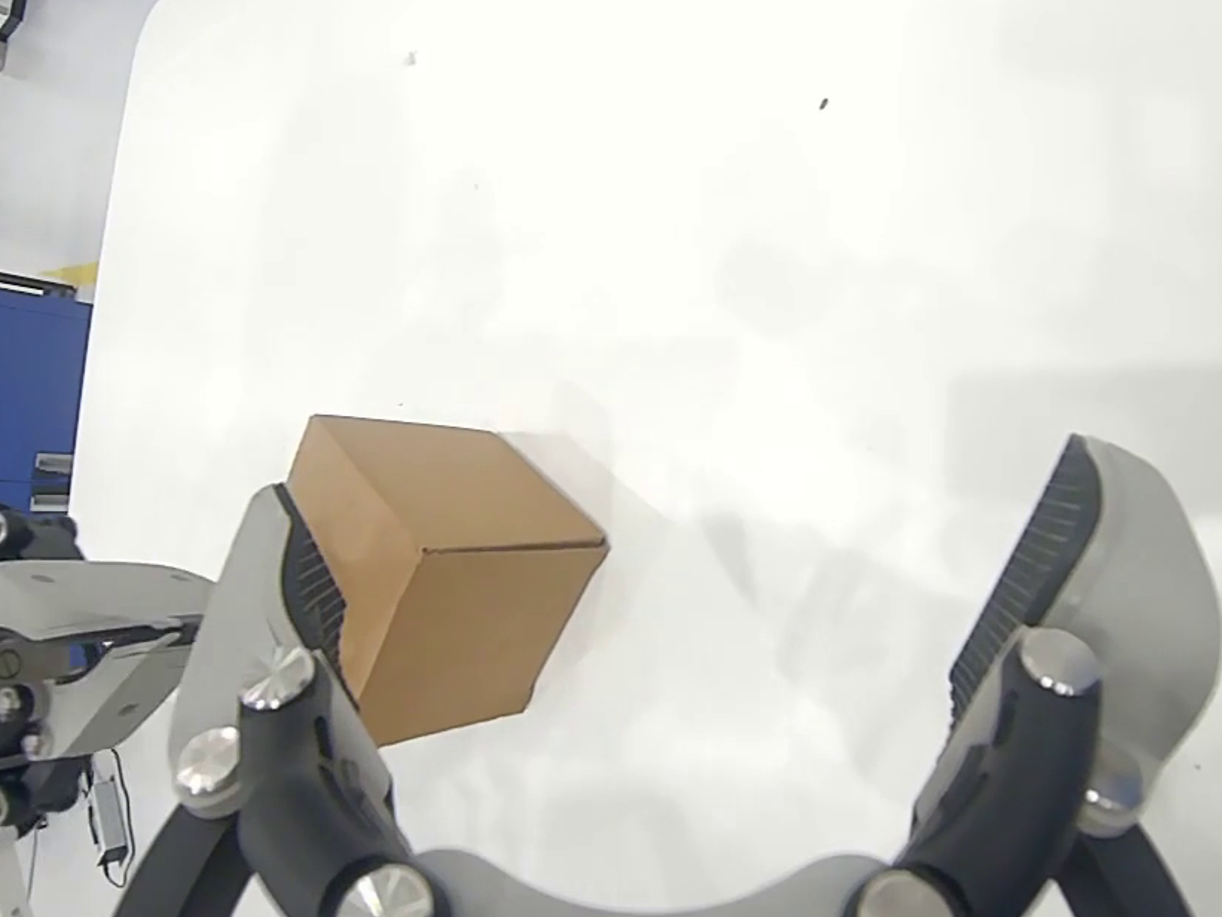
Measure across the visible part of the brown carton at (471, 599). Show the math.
Actual size ≈ 11.3 cm
Edge pixels: (421, 426), (505, 714)
Size in the image = √((505 − 421)² + (714 − 426)²) = 300 px
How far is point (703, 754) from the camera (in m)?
0.23
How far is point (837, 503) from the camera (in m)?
0.21
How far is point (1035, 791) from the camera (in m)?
0.07
